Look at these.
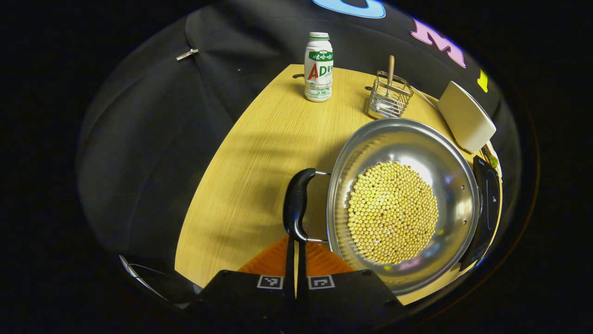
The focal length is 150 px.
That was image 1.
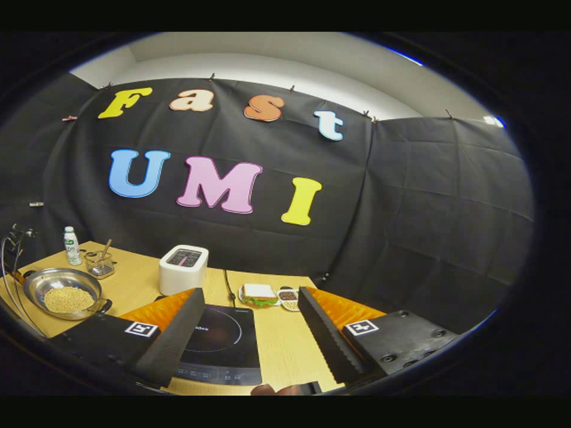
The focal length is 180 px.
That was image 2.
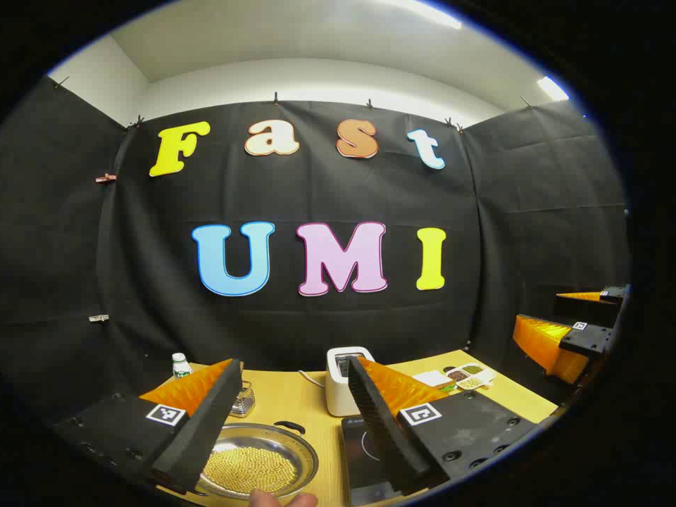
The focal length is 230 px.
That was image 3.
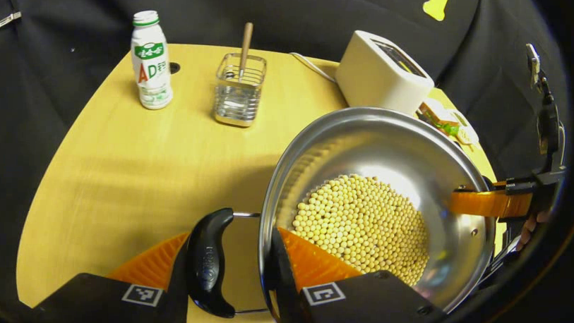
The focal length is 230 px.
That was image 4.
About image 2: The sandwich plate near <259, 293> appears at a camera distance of 20.4 inches.
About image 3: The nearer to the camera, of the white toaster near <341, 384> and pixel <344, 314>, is the white toaster near <341, 384>.
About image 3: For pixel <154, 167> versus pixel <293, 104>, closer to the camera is pixel <154, 167>.
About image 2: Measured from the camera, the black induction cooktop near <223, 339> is 11.4 inches away.
